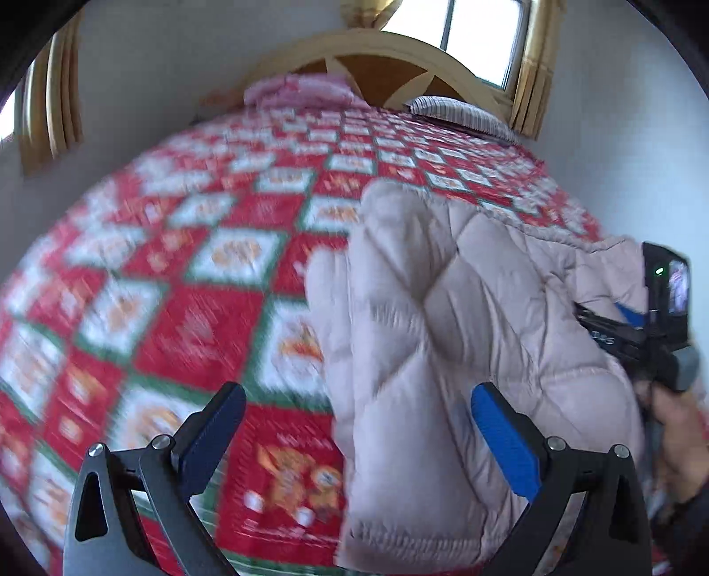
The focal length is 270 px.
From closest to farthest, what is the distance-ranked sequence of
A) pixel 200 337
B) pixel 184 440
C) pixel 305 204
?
pixel 184 440, pixel 200 337, pixel 305 204

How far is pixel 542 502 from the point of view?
3.8cm

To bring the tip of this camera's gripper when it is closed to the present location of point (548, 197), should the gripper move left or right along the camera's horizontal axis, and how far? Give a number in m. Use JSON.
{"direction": "right", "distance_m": 0.545}

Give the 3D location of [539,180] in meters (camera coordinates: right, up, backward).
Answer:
(0.656, 0.443, -0.736)

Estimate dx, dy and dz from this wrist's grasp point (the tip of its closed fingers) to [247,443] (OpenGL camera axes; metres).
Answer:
(-0.055, -0.037, 0.009)

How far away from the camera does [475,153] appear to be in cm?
75.7

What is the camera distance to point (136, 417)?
115mm

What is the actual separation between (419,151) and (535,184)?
0.403m

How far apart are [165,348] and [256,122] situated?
92.9 cm

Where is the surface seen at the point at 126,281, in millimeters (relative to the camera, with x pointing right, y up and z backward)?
(-211, 22, -186)

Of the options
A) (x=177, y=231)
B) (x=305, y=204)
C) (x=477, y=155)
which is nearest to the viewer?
(x=177, y=231)

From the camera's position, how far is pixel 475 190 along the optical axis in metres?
0.446

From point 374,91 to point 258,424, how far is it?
1774mm

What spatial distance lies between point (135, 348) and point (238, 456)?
109 mm

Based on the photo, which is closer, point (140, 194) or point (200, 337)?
point (200, 337)

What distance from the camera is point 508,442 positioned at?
70 mm

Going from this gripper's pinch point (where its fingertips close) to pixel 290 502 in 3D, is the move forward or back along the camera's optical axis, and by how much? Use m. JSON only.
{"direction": "back", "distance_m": 0.027}

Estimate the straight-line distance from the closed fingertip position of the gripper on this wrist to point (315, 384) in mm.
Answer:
34

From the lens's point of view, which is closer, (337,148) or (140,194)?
(140,194)

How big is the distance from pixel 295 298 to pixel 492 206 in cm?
38.3

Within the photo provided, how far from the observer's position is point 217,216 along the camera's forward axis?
27.3 centimetres

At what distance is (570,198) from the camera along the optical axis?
0.686m

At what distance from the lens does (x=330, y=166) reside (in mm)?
417

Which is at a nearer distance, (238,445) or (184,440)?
(184,440)

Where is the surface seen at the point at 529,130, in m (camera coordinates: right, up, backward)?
(1.150, 1.150, -1.255)

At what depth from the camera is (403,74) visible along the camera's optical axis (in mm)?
1177

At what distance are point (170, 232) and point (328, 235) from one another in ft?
0.583
